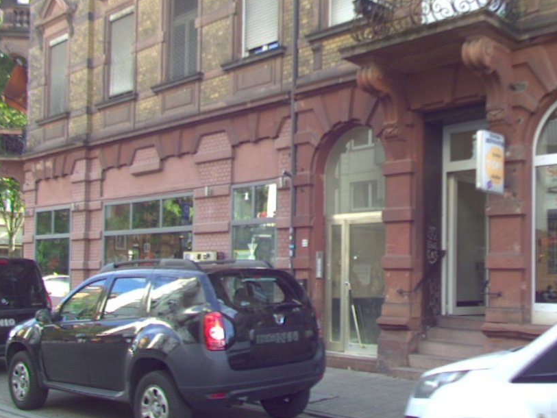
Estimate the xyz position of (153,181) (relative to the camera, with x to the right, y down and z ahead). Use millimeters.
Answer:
(-2665, -557, 15058)

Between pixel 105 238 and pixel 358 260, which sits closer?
pixel 358 260

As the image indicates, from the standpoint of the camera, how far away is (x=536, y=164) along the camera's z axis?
8796mm

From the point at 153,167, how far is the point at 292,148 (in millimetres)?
4329

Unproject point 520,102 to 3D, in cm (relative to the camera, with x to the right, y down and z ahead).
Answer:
(314, -134, 875)

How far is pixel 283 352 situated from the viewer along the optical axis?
20.3ft

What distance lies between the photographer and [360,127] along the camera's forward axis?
10998mm

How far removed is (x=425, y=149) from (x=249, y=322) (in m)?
5.08

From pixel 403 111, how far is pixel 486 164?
1.43 metres

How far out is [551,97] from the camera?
28.0 ft

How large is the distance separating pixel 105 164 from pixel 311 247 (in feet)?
23.2

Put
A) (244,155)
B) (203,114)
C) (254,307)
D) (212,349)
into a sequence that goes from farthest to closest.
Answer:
(203,114) → (244,155) → (254,307) → (212,349)

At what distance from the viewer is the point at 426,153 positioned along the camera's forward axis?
10130mm

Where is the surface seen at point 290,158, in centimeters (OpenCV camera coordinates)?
(21, -85, 1200)

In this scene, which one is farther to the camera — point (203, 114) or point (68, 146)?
point (68, 146)

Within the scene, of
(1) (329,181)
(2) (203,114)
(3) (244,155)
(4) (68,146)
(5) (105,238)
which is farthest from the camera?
(4) (68,146)

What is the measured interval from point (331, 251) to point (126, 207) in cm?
618

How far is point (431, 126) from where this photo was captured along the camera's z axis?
1023cm

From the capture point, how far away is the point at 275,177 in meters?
12.3

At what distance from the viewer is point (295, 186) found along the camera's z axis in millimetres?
11551

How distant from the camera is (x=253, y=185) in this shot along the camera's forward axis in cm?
1271

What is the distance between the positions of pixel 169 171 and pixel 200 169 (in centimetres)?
115

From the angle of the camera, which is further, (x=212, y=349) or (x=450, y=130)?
(x=450, y=130)
